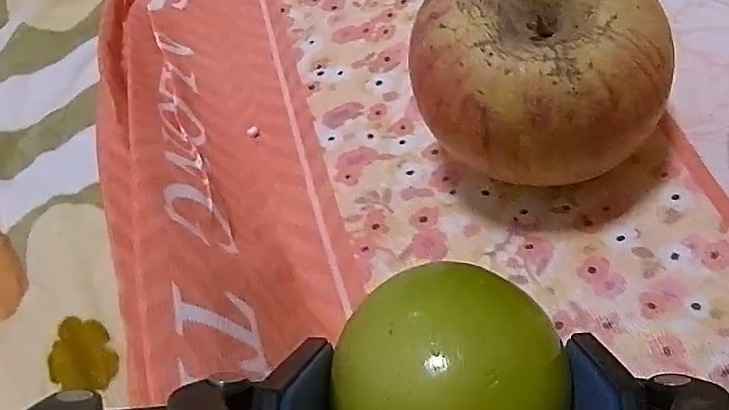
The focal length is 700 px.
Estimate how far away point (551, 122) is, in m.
0.164
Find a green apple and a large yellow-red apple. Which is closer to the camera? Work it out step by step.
Green apple: pixel (450, 403), depth ~ 12.4 cm
Large yellow-red apple: pixel (543, 46), depth ~ 16.5 cm
Depths: 12.4 < 16.5
Answer: green apple
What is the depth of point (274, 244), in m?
0.212
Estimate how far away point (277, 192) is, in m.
0.226
